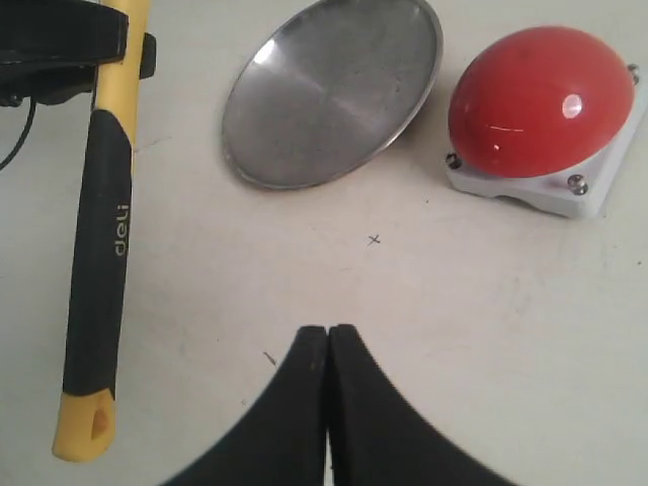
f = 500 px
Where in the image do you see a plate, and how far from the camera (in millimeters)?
(x=334, y=91), 420mm
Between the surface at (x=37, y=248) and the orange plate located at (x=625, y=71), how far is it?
no orange plate visible
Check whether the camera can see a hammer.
yes
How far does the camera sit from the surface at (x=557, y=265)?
about 269mm
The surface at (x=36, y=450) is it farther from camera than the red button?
yes
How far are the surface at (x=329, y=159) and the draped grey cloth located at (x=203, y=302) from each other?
no draped grey cloth visible
